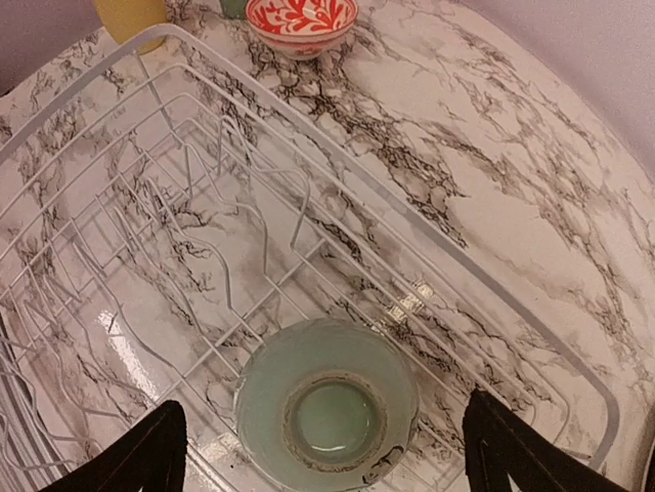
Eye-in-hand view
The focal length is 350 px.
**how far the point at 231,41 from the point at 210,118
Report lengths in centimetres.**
12.3 centimetres

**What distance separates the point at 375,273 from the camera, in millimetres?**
271 millimetres

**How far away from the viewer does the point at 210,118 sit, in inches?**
12.5 inches

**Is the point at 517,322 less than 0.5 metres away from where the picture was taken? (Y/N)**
Y

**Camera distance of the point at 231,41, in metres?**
0.360 metres

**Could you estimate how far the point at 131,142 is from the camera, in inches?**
12.1 inches

